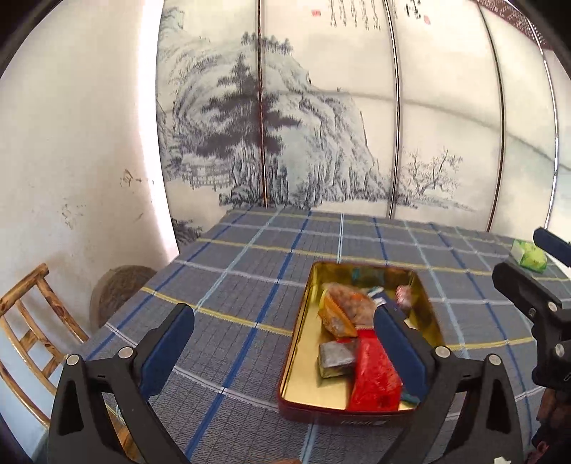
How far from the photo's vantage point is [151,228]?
927mm

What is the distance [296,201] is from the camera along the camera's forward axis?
0.83 meters

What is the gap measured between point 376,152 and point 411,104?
241 millimetres

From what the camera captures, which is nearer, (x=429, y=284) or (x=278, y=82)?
(x=429, y=284)

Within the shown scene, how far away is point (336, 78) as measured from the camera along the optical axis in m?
0.59

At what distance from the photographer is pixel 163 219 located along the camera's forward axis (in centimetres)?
97.1

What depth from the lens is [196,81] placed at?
646 millimetres

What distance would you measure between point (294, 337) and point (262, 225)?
43.1cm

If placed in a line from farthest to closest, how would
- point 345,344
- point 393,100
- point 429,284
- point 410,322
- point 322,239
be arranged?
point 393,100, point 322,239, point 429,284, point 410,322, point 345,344

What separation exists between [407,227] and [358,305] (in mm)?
466

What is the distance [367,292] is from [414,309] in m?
0.09

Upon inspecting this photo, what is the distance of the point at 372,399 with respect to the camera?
0.16 meters

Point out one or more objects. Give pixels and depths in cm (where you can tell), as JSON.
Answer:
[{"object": "red packet", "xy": [375, 378], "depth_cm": 17.7}, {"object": "painted folding screen", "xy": [321, 125], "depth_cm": 68.0}, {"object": "bamboo chair", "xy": [32, 332]}, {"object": "table", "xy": [250, 257], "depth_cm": 46.0}, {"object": "round woven stool", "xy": [121, 289], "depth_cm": 72.2}]

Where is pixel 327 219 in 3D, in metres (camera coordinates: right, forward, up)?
(0.130, 0.650, 0.070)

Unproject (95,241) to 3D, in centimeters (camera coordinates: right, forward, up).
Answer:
(-74.8, 63.1, 0.5)

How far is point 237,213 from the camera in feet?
2.33

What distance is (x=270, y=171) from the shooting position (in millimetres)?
789

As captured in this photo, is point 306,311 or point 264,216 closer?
point 306,311
